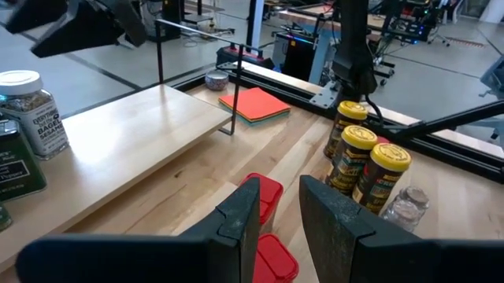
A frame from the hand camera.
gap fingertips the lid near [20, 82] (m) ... 0.353
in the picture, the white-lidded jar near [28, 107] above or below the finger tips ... above
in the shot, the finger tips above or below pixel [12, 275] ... above
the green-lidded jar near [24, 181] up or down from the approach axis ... down
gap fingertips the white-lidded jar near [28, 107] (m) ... 0.353
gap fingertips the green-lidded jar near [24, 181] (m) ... 0.323
